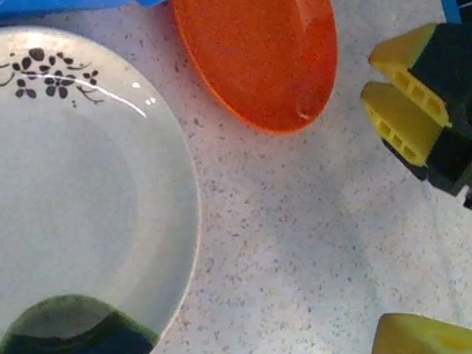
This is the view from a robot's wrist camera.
Keeping the white flowered plate seen at <23, 209> where it is, which way must the orange plate seen at <261, 40> be moved to reach it, right or left? left
For moving the white flowered plate seen at <23, 209> to the orange plate seen at <261, 40>, state the direction in the image: up or down. up
Judging by depth from the camera, is the white flowered plate seen at <23, 209> farther or closer than the orange plate seen at <261, 40>? closer
